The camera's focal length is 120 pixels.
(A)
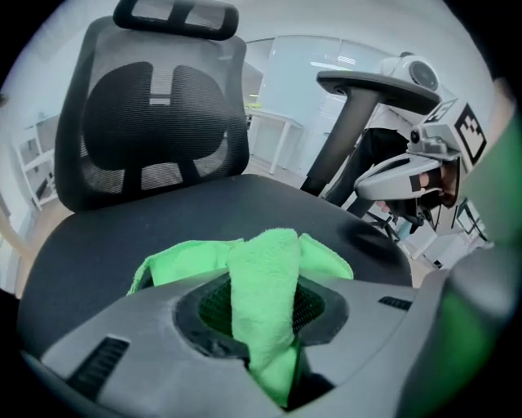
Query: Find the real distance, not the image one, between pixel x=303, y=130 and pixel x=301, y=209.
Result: 211 centimetres.
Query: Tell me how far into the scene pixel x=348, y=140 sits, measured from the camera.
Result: 20 centimetres.
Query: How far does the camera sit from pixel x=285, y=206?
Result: 22 centimetres.
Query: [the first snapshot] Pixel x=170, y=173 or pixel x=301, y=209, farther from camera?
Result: Pixel x=170, y=173.
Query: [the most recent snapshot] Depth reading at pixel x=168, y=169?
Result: 25 centimetres.
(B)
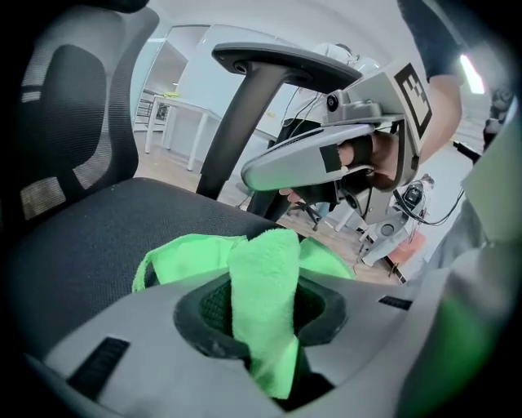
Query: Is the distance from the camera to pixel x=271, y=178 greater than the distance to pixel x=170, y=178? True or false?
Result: False.
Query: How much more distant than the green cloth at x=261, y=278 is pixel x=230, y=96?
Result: 145 centimetres.
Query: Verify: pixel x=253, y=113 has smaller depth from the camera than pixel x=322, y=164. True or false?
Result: False.
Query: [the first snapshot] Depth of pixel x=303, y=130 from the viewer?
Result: 180 centimetres.
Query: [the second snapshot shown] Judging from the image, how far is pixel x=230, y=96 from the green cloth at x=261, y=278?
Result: 231 centimetres.
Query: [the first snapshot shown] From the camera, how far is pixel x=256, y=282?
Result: 7 centimetres.
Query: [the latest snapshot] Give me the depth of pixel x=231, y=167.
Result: 21 centimetres.
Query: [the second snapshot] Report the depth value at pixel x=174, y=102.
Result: 101 centimetres.
